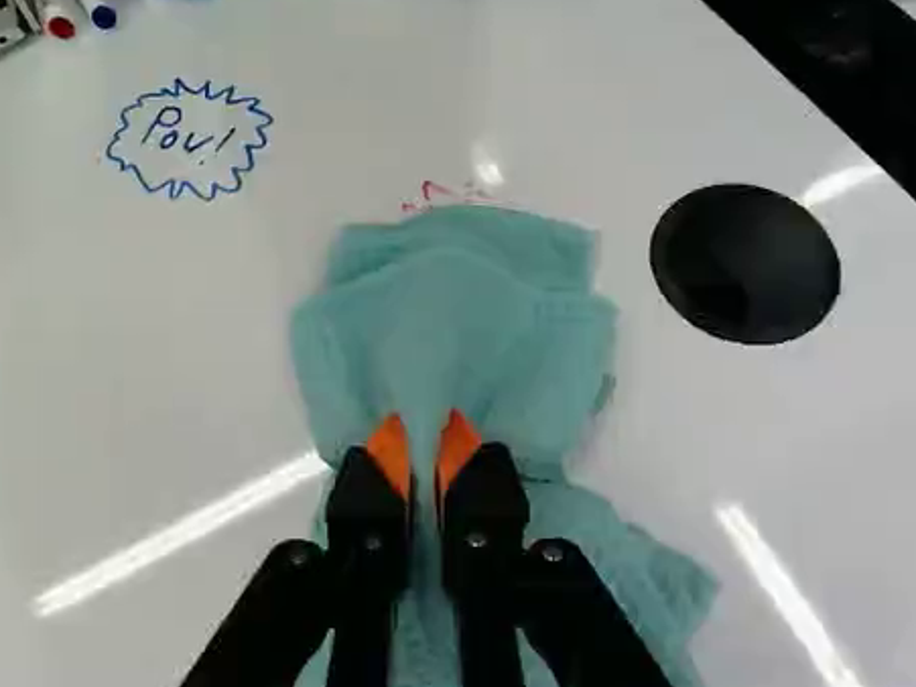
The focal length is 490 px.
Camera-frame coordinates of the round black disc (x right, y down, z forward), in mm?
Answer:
[168, -43, 245]
